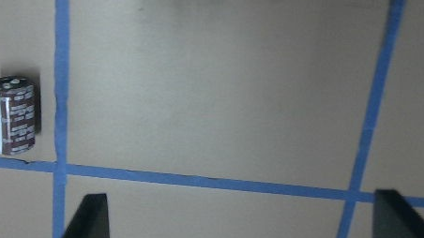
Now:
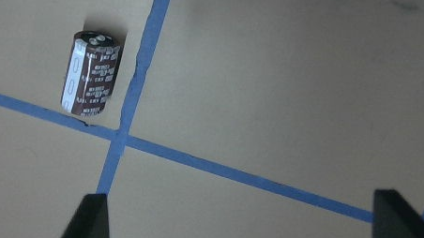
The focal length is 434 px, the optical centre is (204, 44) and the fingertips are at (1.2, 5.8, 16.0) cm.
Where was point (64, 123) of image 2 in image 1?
[6, 165]
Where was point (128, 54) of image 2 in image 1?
[46, 91]
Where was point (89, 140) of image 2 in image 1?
[33, 176]
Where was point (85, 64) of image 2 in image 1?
[3, 107]
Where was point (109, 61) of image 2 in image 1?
[25, 100]
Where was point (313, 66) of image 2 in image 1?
[212, 65]
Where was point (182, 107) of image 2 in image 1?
[107, 127]
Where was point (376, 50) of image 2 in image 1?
[262, 39]
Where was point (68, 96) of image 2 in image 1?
out of view
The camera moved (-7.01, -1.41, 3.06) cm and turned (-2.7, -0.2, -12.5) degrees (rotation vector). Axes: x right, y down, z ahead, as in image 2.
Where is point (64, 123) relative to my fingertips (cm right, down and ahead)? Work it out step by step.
Match in image 1: (6, 165)
Lens distortion: small
Without the rotation = (6, 165) rotated by (2.7, 0.2, 12.5) degrees = (-9, 98)
Parallax in x = -9 - 64 = -73 px
Pixels from centre = -9 - 204 = -213 px
Depth = (focal length * move right - pixels from centre * move ahead) / parallax = (434 * (-7.01) - (-213) * 3.06) / (-73) = (-3042.34 - (-651.78)) / (-73) = -2390.56 / (-73) = 32.7 cm
Right of the camera = (x - centre x) * depth / focal length = (64 - 204) * 32.7 / 434 = -10.5 cm
Down from the camera = (y - centre y) * depth / focal length = (123 - 44) * 32.7 / 434 = 6.0 cm
From the fingertips = (right, down, depth) - fingertips = (-10.5, 6.0, 32.7) - (1.2, 5.8, 16.0) = (-11.7, 0.2, 16.7) cm
Is that point where the fingertips would close? no
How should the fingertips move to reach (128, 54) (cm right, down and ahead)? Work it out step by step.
Match in image 1: (46, 91)
Lens distortion: small
Without the rotation = (46, 91) rotated by (2.7, 0.2, 12.5) degrees = (44, 36)
Parallax in x = 44 - 128 = -84 px
Pixels from centre = 44 - 204 = -160 px
Depth = (focal length * move right - pixels from centre * move ahead) / parallax = (434 * (-7.01) - (-160) * 3.06) / (-84) = (-3042.34 - (-489.6)) / (-84) = -2552.74 / (-84) = 30.4 cm
Right of the camera = (x - centre x) * depth / focal length = (128 - 204) * 30.4 / 434 = -5.3 cm
Down from the camera = (y - centre y) * depth / focal length = (54 - 44) * 30.4 / 434 = 0.7 cm
From the fingertips = (right, down, depth) - fingertips = (-5.3, 0.7, 30.4) - (1.2, 5.8, 16.0) = (-6.5, -5.1, 14.4) cm
Is that point where the fingertips would close? no
